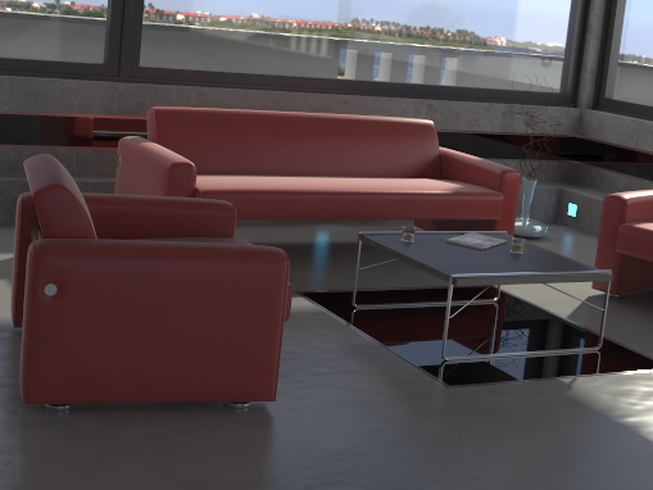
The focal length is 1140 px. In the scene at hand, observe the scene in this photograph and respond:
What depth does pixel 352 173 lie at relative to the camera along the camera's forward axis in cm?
811

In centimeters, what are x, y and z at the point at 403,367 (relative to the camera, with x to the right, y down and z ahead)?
(37, 58, 552)

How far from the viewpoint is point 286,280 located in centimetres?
467

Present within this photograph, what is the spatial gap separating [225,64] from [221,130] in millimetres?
1119

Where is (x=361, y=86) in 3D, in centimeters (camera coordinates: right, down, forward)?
(28, -128, 913)

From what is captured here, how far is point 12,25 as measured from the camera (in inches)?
307

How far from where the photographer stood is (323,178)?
7647mm

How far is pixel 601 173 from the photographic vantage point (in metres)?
9.90

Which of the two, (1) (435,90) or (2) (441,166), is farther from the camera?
(1) (435,90)

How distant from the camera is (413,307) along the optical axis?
6635 millimetres

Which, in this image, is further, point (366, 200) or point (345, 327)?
point (366, 200)

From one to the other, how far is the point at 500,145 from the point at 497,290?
9.25 ft

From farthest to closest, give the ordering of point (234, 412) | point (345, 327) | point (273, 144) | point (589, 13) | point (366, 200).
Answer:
point (589, 13) > point (273, 144) > point (366, 200) > point (345, 327) > point (234, 412)

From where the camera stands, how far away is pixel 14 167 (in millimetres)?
7899

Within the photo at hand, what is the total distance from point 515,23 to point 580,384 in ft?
16.2

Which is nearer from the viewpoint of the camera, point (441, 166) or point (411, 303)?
point (411, 303)

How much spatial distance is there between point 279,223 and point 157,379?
4.08 meters

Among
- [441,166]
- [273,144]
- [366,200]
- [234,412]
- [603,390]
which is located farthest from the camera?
[441,166]

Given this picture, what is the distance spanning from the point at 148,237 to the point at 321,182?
2.15 metres

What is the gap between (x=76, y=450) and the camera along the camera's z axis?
4191 mm

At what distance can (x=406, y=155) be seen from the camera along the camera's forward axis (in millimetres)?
8329

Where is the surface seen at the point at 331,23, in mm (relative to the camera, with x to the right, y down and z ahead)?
(41, -1757, 8931)

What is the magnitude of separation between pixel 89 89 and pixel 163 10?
0.83m
